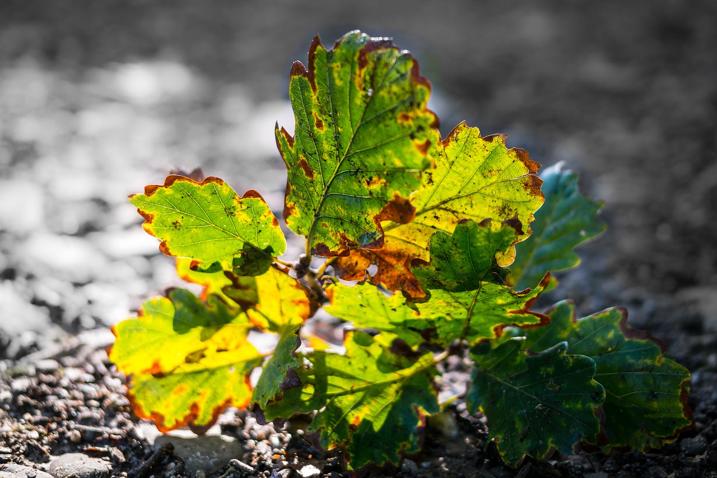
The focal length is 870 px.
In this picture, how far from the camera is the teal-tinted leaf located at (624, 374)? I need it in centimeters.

about 28.6 cm

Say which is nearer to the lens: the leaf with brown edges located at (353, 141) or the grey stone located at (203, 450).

the leaf with brown edges

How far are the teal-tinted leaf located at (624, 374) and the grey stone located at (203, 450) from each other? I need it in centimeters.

about 14.3 cm

